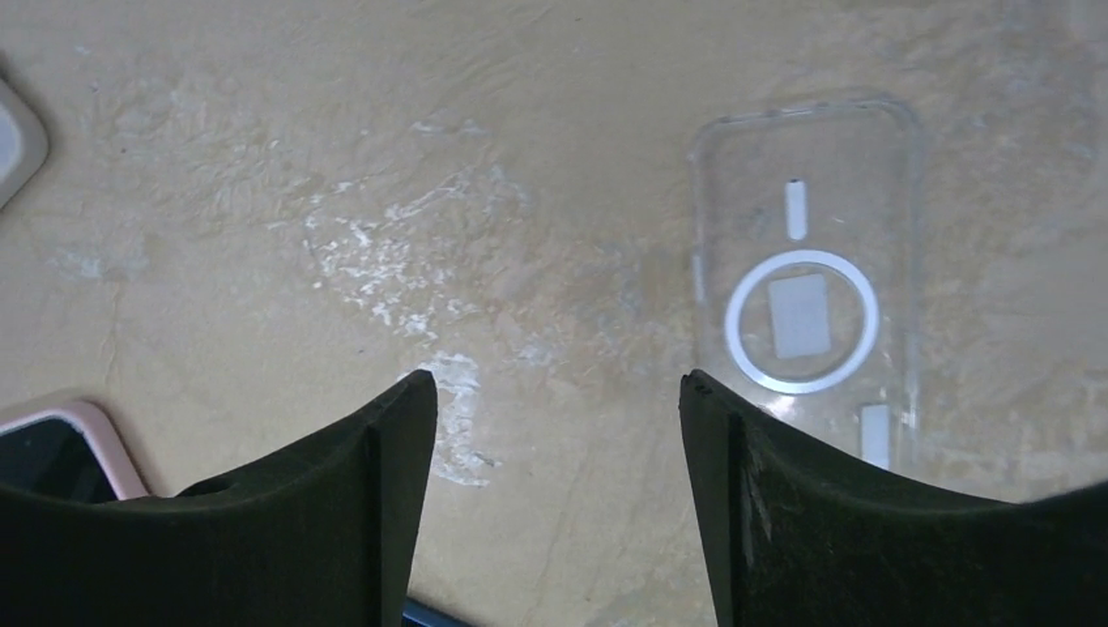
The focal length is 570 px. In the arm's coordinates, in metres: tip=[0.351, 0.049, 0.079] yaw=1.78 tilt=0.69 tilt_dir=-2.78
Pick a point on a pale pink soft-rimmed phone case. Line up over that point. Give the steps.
Pale pink soft-rimmed phone case: pixel (79, 412)
Spot straight below the gripper: (583, 322)
Offset right in the picture ≈ -0.212 m
Offset up in the picture ≈ -0.040 m
Picture right, in the arm's axes = (cos(yaw), sin(yaw)) = (cos(1.78), sin(1.78)) = (-0.208, 0.978)
Picture up, in the arm's axes = (-sin(yaw), cos(yaw)) = (-0.978, -0.208)
Move = offset right × picture right + offset up × picture up = -0.212 × (-0.208, 0.978) + (-0.040) × (-0.978, -0.208) = (0.083, -0.199) m
Goal = tip + move = (0.351, 0.049) + (0.083, -0.199) = (0.434, -0.150) m
Distance to move = √(0.083² + (-0.199)²) = 0.216 m
Lined up before the move (within 0.02 m)? 0.216 ≥ 0.02, so no
